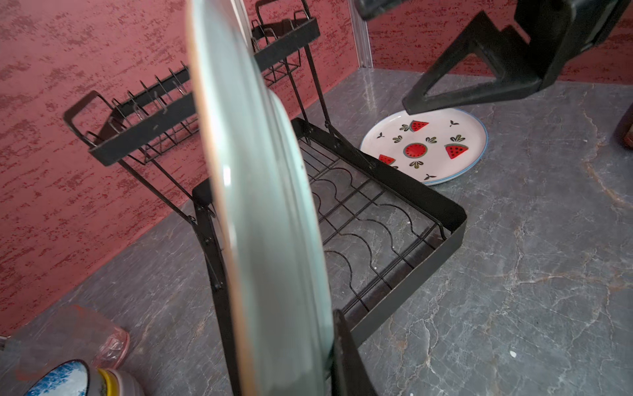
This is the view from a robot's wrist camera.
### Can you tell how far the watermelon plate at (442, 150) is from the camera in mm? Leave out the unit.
383

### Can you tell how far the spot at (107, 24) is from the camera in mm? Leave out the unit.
408

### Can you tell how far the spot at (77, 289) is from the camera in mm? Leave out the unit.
510

